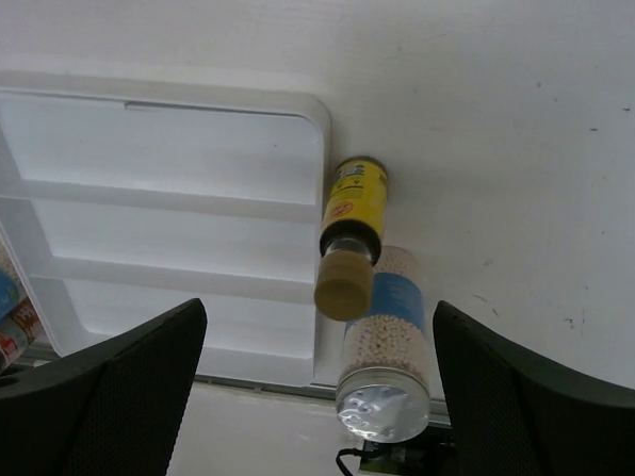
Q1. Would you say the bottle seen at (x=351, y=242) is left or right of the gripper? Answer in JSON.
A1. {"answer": "right"}

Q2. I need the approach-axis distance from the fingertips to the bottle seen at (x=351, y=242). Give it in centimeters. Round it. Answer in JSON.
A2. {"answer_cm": 7}

